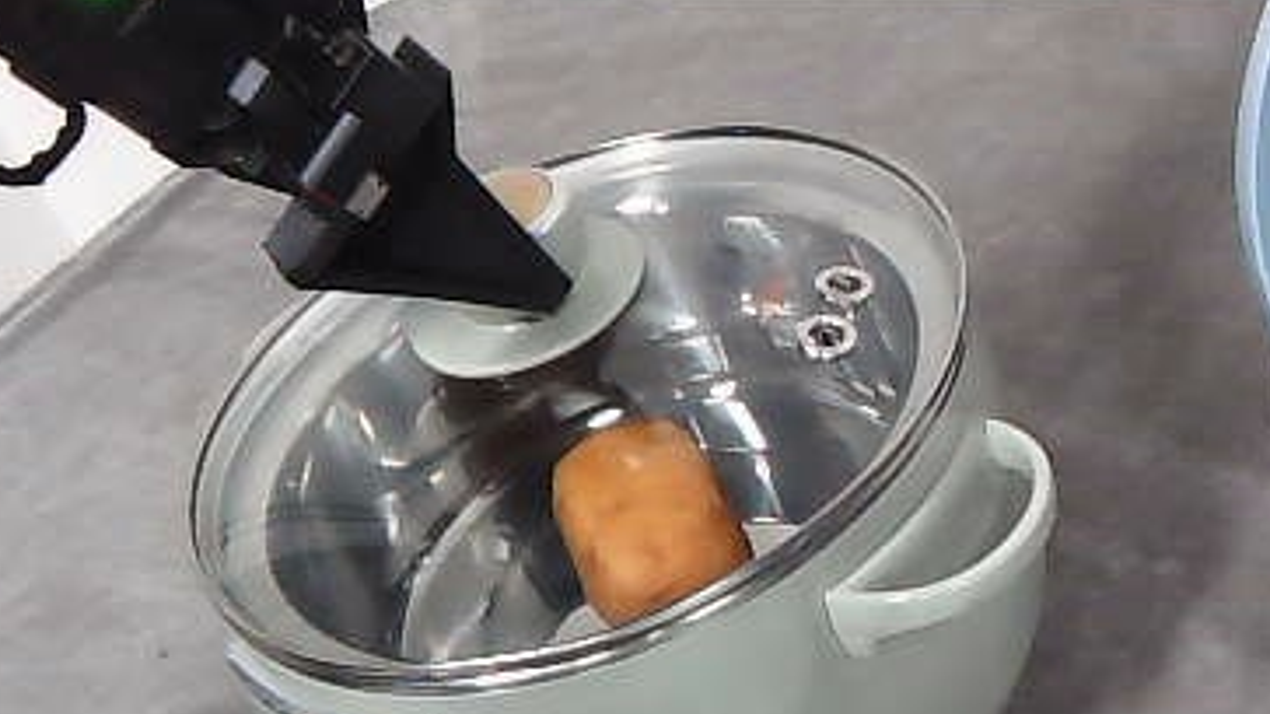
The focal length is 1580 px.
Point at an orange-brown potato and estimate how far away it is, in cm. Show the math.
Pixel: (645, 519)
Edges: (571, 548), (715, 476)
Size in pixels = √((715 − 571)² + (548 − 476)²) = 161 px
Actual size ≈ 4.9 cm
Depth = focal length × actual size ÷ size in pixels = 1580 × 4.9 ÷ 161 = 48.1 cm
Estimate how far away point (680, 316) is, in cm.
52.5
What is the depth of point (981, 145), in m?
0.744
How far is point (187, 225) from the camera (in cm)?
92.5
